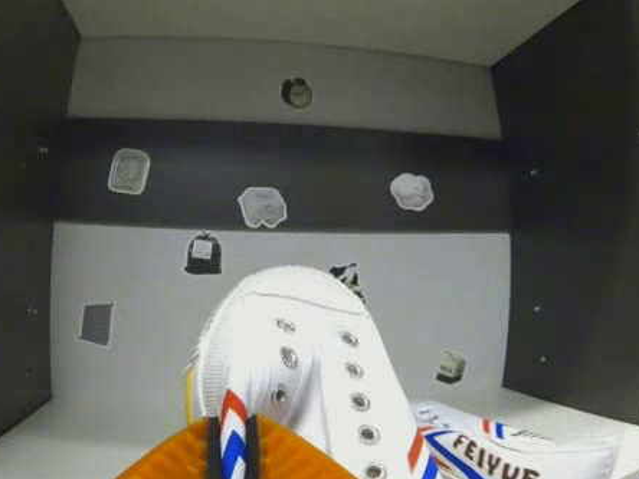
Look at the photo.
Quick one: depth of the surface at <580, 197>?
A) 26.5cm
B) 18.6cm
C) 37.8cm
C)
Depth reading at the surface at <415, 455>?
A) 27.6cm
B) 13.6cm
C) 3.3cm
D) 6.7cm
B)
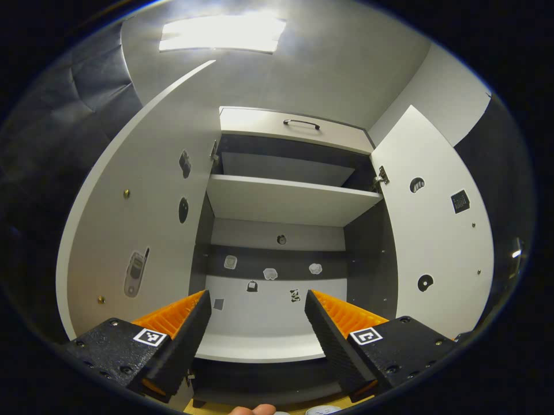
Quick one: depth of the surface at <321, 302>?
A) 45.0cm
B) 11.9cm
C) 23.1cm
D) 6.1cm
B)
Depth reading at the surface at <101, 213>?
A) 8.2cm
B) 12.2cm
A)
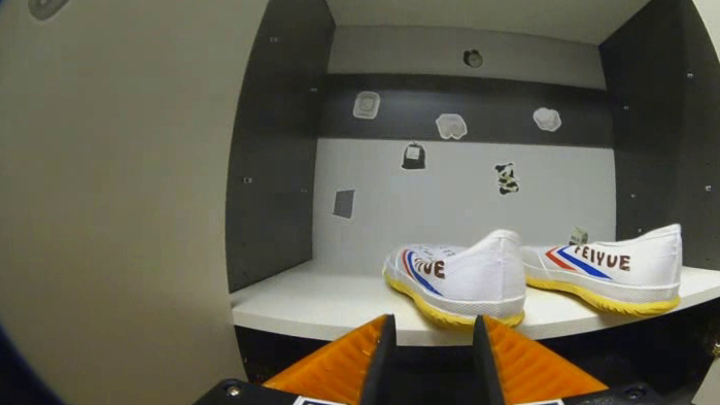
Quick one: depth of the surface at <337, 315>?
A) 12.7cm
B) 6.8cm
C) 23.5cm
C)
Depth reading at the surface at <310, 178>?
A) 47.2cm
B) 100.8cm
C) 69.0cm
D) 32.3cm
A)
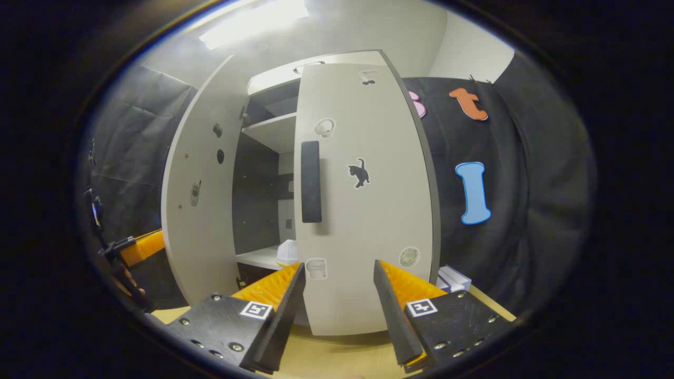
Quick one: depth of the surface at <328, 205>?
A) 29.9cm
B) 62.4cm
A)
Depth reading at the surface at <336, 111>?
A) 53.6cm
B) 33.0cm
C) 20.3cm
B)
